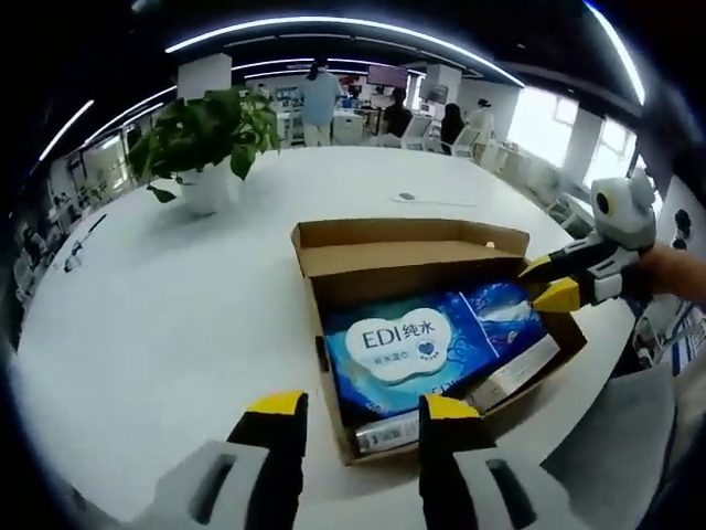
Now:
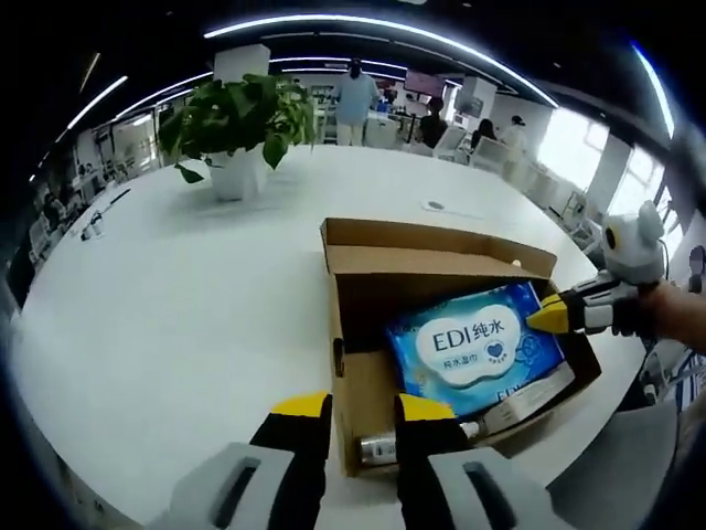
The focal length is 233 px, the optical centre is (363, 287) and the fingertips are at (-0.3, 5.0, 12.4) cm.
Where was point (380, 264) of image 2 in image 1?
[354, 262]
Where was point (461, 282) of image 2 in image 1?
[437, 270]
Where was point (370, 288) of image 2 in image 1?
[345, 287]
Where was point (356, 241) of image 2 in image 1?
[329, 241]
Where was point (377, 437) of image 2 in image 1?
[370, 427]
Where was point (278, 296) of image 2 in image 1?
[259, 304]
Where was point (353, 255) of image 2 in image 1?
[327, 256]
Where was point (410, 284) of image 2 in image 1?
[384, 278]
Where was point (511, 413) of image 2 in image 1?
[498, 390]
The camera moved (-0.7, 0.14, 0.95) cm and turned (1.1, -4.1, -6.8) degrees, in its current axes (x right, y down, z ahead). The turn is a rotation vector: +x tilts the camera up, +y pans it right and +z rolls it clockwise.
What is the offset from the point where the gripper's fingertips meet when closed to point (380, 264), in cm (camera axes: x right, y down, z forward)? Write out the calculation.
In image 1: (354, 262)
Lens distortion: small
Corrected for the turn = (354, 262) rotated by (-1.1, 4.1, 6.8) degrees = (373, 267)
Shift in x = 373 - 380 = -7 px, too small to triangulate
Depth by eye ≈ 22.9 cm
Right of the camera = (x - centre x) × depth / focal length = (380 - 363) × 22.9 / 233 = 1.7 cm
Down from the camera = (y - centre y) × depth / focal length = (264 - 287) × 22.9 / 233 = -2.3 cm
Offset = (right, down, depth) - fingertips = (1.7, -2.3, 22.9) - (-0.3, 5.0, 12.4) = (2.0, -7.3, 10.5) cm
Between the fingers? no
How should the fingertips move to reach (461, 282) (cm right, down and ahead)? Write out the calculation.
In image 1: (437, 270)
Lens distortion: small
Corrected for the turn = (437, 270) rotated by (-1.1, 4.1, 6.8) degrees = (457, 284)
Shift in x = 457 - 461 = -4 px, too small to triangulate
Depth by eye ≈ 22.3 cm
Right of the camera ≈ 10.0 cm
Down from the camera ≈ -0.6 cm
Offset = (right, down, depth) - fingertips = (10.0, -0.6, 22.3) - (-0.3, 5.0, 12.4) = (10.3, -5.6, 9.9) cm
Between the fingers? no
